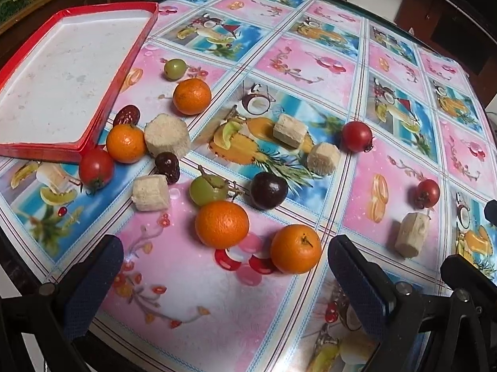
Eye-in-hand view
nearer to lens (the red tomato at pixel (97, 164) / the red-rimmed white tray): the red tomato
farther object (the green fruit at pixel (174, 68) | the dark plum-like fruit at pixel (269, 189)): the green fruit
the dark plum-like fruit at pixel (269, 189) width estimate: 3 centimetres
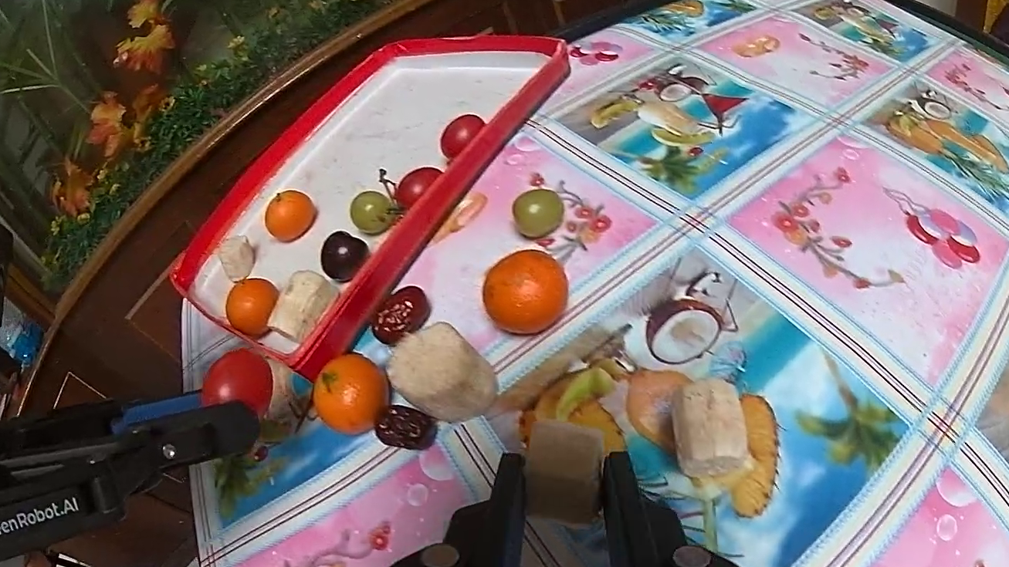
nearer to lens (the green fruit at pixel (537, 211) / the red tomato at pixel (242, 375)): the red tomato
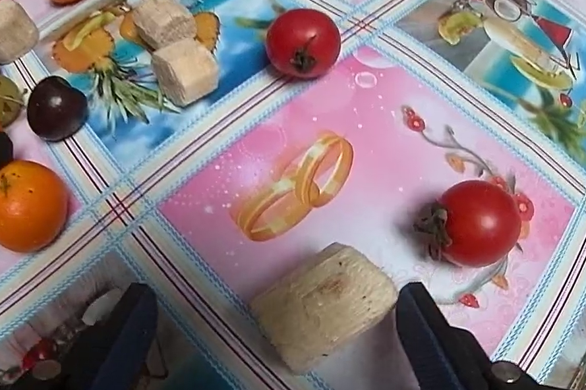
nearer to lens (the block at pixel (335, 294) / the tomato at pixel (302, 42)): the block
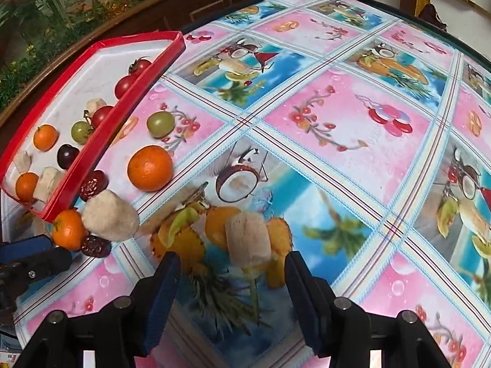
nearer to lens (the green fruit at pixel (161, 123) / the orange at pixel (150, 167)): the orange
